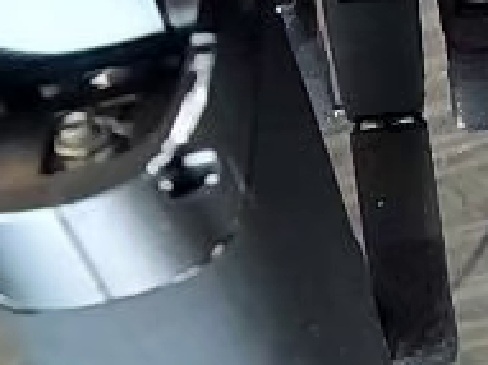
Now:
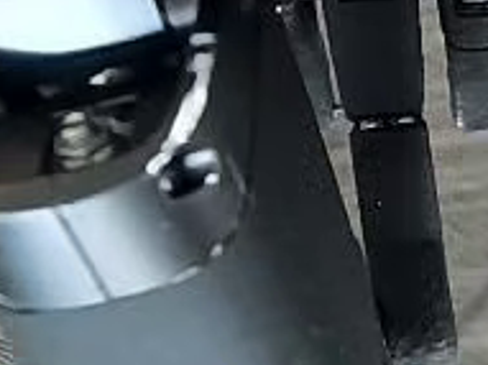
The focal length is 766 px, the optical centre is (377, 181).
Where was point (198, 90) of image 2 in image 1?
on the gripper
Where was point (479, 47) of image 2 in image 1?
on the gripper
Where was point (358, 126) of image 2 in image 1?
on the gripper
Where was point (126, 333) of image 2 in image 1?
on the gripper
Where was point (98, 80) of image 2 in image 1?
on the gripper
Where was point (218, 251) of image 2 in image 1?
on the gripper
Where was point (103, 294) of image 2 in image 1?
on the gripper
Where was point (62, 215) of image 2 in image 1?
on the gripper
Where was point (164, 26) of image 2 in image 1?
on the gripper
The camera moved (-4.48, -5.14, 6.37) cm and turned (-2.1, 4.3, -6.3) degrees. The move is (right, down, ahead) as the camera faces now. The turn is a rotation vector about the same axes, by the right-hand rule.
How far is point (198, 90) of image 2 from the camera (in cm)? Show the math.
Match in image 1: it moves with the camera, so can't triangulate
Depth by eye: about 5.9 cm
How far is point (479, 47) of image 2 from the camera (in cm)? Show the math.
Match in image 1: it moves with the camera, so can't triangulate
Depth by eye: about 14.9 cm
